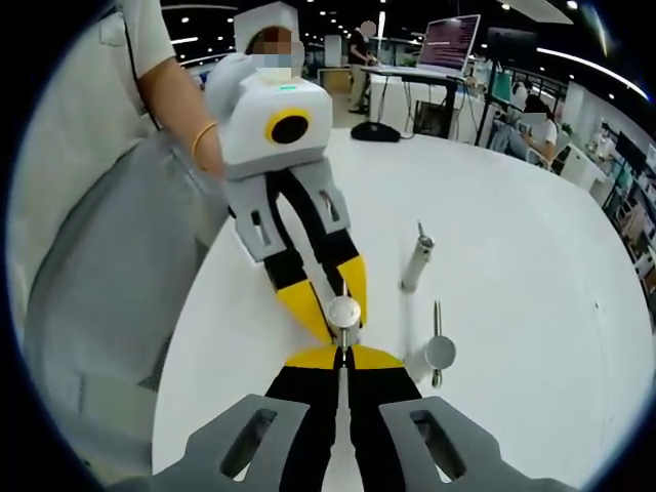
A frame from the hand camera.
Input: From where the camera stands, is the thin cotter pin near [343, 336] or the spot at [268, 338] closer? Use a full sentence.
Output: For the thin cotter pin near [343, 336] versus the spot at [268, 338], closer to the camera is the thin cotter pin near [343, 336].
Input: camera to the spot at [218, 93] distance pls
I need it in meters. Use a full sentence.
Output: The spot at [218, 93] sits 0.088 meters from the camera.
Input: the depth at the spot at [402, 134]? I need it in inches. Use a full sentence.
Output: The camera sees the spot at [402, 134] at a depth of 18.1 inches.
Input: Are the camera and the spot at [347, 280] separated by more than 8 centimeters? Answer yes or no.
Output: yes
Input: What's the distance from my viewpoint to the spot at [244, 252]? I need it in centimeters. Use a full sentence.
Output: The range from the camera to the spot at [244, 252] is 23.0 centimeters.
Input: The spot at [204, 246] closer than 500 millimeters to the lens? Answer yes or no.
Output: yes
